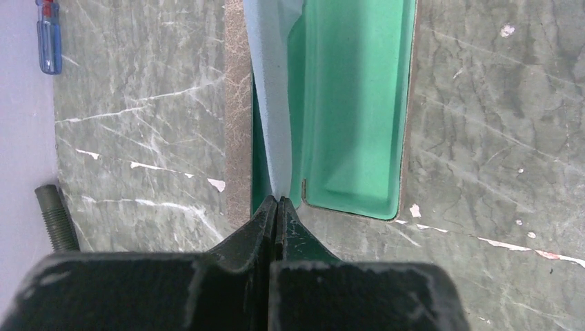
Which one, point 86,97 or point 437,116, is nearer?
point 437,116

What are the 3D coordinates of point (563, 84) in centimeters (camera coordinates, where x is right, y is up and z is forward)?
(13.7, 4.2, 14.9)

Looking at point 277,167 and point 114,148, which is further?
point 114,148

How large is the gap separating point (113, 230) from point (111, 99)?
0.15 metres

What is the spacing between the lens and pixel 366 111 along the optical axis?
7.67 inches

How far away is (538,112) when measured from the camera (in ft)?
0.51

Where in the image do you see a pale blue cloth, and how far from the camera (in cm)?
[272, 104], 13.2 cm

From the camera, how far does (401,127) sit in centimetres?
18.7

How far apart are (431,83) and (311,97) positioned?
0.254 feet

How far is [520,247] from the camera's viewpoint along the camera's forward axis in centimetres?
16.5

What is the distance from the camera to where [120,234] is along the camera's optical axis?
0.35 metres

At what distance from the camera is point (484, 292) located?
0.18m

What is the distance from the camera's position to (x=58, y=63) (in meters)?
0.36

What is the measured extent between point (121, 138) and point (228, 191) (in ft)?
0.78

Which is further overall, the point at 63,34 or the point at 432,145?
the point at 63,34

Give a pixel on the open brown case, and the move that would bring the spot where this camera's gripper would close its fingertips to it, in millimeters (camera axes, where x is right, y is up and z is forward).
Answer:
(352,104), offset (46, 59, 50)

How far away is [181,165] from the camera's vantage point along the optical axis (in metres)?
0.29

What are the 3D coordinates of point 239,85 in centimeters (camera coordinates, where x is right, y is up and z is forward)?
(-2.5, 3.9, 14.1)

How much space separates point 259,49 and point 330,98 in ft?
0.28
